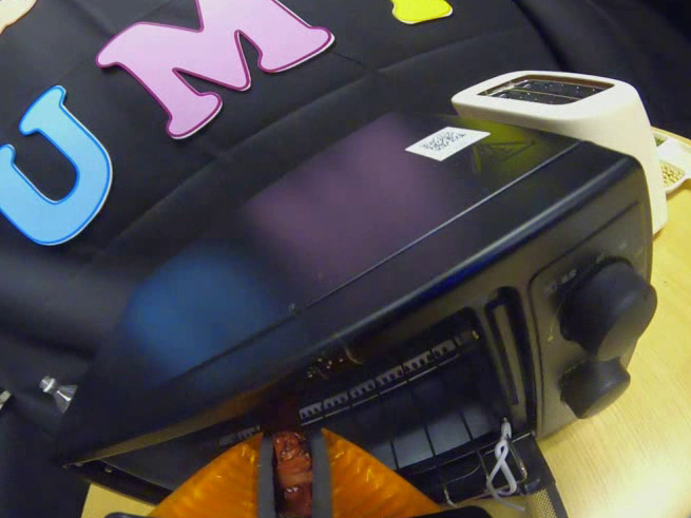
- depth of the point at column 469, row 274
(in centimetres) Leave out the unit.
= 8.1
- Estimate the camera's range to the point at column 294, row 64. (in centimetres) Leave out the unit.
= 51.1
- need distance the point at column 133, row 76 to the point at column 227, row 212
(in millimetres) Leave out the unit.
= 355
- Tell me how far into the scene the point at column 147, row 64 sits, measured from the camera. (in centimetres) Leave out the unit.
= 44.3
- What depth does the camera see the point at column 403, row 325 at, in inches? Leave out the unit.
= 3.3
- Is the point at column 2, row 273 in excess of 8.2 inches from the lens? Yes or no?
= Yes.
